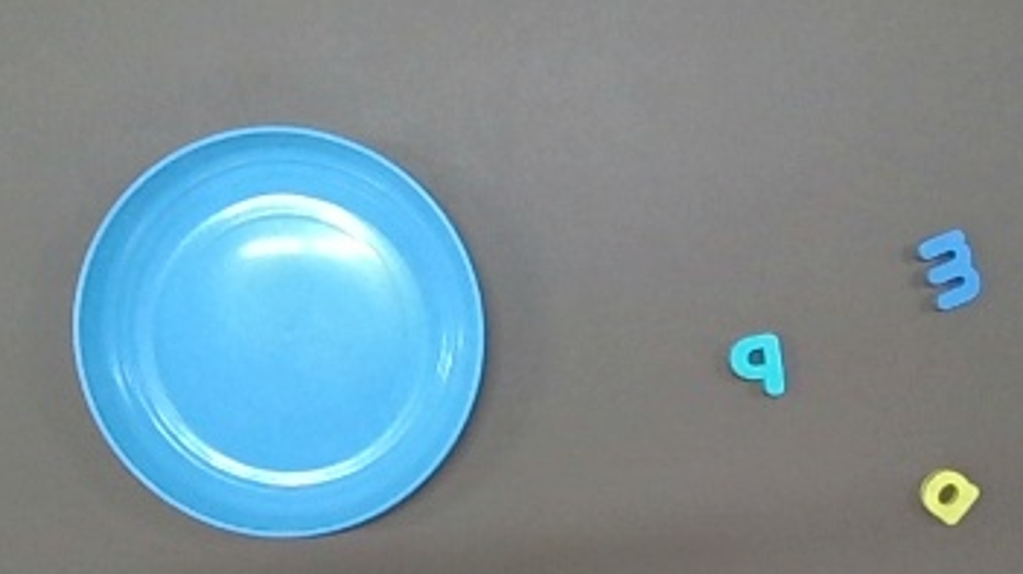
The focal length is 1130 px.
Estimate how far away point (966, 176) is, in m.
0.565
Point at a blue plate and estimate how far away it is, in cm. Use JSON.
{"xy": [284, 330], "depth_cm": 55.8}
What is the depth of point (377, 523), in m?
0.577
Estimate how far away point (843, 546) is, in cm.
58.3
